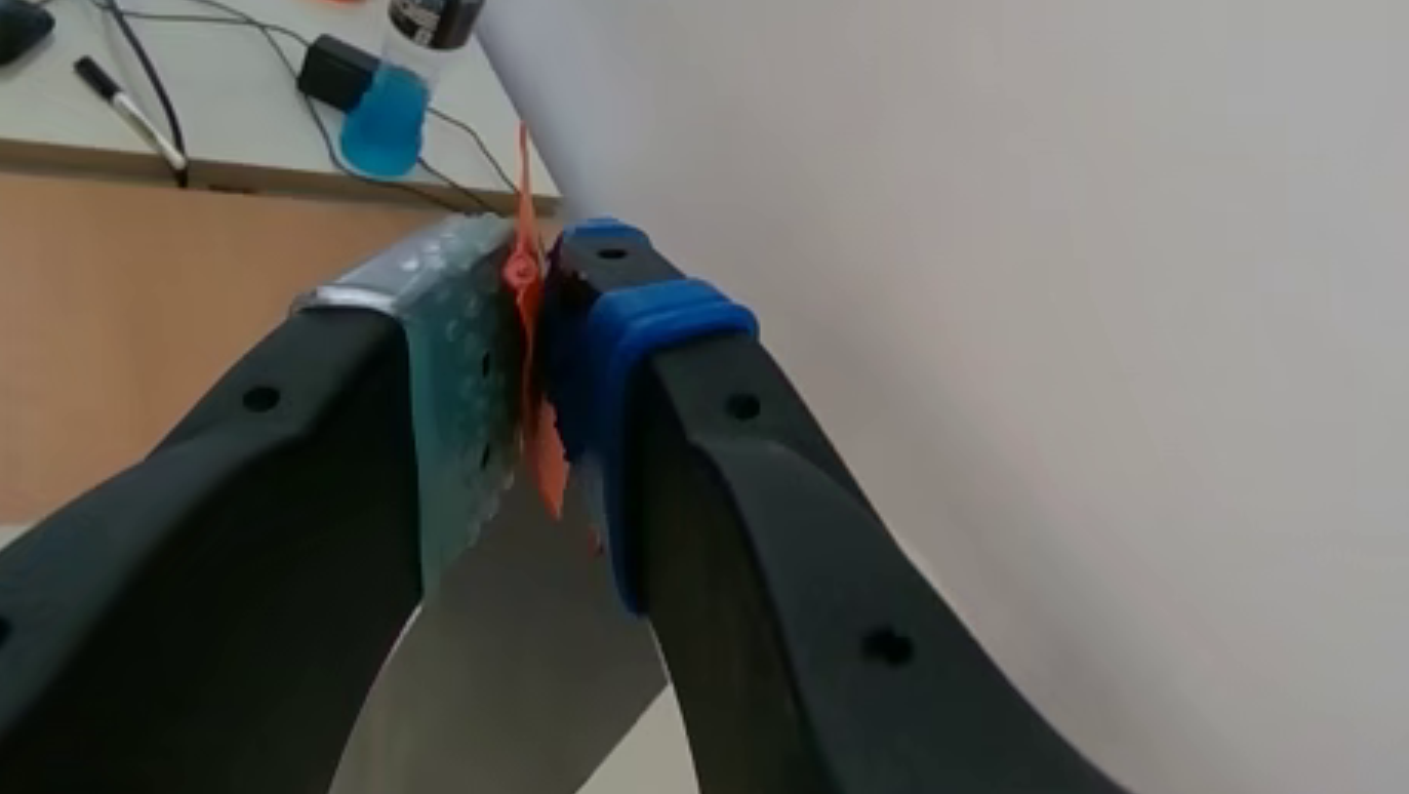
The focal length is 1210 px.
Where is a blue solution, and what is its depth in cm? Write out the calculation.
Location: (386, 127)
Opposite edges: (376, 177), (394, 65)
Span in the image = √((394 − 376)² + (177 − 65)²) = 113 px
Actual span ≈ 9.6 cm
Depth = focal length × actual span / span in the image = 1210 × 9.6 / 113 = 102.8 cm
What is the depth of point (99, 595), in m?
0.07
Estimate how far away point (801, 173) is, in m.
0.89
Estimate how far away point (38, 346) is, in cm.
74.7
